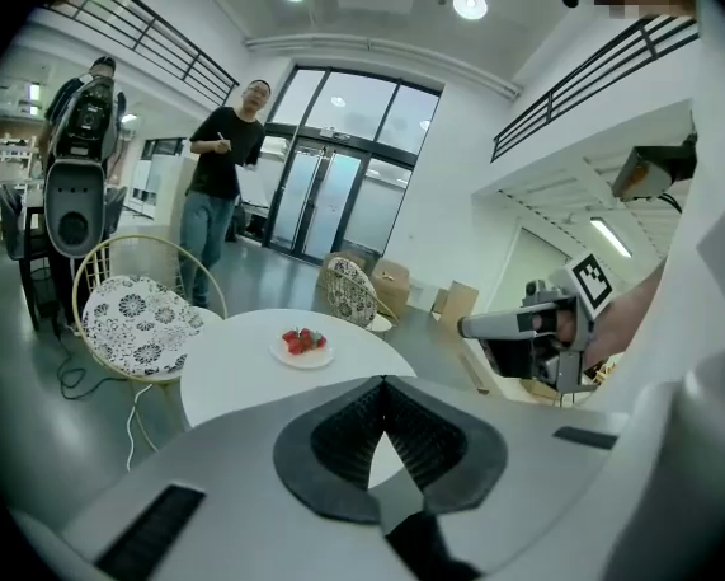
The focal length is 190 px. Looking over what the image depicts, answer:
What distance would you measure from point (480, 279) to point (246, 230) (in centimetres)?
521.1

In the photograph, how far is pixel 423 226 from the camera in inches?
130.96

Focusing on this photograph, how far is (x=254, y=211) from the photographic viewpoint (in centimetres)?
392.4

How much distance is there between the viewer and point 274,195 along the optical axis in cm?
368.4

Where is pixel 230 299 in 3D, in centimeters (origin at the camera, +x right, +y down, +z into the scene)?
(-145.1, 10.4, 191.8)

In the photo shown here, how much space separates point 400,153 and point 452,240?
2.015 metres

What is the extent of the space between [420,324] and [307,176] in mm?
3627

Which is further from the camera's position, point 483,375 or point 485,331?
point 483,375

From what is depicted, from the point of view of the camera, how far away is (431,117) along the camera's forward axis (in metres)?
2.962

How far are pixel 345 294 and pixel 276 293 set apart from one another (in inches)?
70.46

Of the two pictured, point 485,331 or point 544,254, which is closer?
point 485,331

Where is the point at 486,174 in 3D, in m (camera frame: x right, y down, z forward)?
(2.087, -1.977, 2.569)

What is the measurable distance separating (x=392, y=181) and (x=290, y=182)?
2.153 metres

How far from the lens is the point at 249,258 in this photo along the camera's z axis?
3.153 metres

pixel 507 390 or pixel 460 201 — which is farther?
pixel 460 201

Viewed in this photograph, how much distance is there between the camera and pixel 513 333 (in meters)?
0.159

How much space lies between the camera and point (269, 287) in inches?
97.40

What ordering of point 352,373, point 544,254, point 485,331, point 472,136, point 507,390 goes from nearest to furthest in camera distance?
point 485,331 → point 352,373 → point 507,390 → point 472,136 → point 544,254

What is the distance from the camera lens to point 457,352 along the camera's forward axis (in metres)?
2.375

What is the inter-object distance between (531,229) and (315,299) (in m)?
4.343

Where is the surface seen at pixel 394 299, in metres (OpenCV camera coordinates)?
(0.445, 0.127, 2.673)

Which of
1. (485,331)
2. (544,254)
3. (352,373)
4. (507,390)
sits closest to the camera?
(485,331)

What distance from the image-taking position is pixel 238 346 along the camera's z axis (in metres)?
0.356
